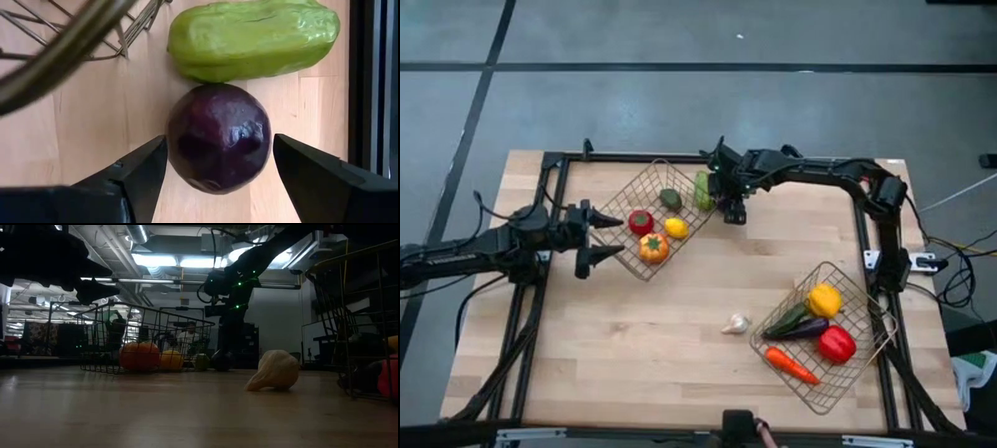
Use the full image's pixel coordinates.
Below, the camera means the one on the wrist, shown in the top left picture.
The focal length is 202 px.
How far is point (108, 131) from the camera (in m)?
0.148
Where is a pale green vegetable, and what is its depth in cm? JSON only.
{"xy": [254, 38], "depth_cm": 11.5}
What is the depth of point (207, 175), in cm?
10.8
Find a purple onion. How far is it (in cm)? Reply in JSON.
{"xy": [219, 137], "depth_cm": 10.4}
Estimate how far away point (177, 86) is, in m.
0.155
